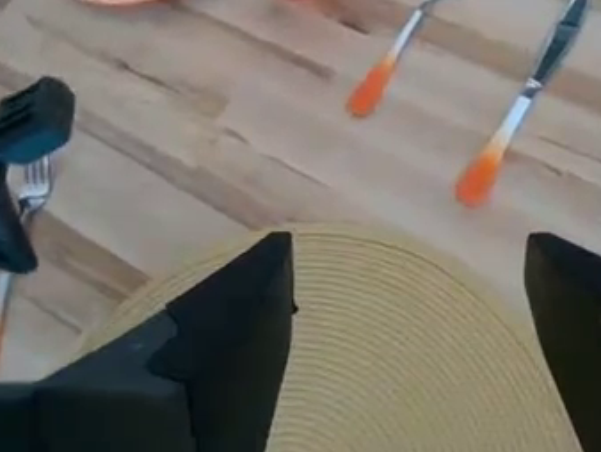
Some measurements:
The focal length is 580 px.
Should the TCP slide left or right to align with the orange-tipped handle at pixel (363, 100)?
Going by the photo, left.
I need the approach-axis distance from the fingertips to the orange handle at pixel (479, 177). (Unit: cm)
It's 31.2 cm.
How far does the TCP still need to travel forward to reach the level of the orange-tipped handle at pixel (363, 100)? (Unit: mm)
370 mm from the fingertips.
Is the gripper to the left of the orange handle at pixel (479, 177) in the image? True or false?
True.
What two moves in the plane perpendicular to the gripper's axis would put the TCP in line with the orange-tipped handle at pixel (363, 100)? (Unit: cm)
It's 1.1 cm left and 6.5 cm down in the gripper's frame.
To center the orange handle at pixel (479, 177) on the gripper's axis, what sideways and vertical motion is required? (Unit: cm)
The in-plane displacement from the gripper axis to the orange handle at pixel (479, 177) amounts to 7.6 cm right and 10.8 cm down.
